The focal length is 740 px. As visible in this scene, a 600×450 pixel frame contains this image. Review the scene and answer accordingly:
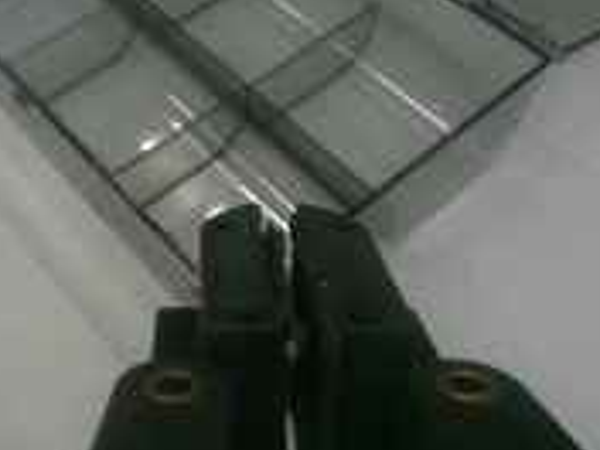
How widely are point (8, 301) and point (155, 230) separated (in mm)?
65

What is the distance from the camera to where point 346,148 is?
10.07 inches

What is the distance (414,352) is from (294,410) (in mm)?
18

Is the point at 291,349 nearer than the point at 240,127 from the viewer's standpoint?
Yes

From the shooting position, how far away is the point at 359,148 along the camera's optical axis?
256mm

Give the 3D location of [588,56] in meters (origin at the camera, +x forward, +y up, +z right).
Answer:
(0.290, 0.062, 0.105)

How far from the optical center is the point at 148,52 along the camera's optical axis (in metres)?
0.267

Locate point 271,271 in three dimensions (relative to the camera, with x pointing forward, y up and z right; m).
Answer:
(0.092, -0.006, -0.004)

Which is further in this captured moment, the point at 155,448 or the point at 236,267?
the point at 236,267

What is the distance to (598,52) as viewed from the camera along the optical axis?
291 millimetres

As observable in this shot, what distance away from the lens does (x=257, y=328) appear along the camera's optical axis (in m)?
0.078

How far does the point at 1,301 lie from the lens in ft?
0.701

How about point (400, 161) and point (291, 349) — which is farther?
point (400, 161)

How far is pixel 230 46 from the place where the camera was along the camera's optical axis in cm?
27.7

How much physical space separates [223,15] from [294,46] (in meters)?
0.031

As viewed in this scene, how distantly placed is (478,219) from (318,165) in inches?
2.18

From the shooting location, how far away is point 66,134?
7.68 inches
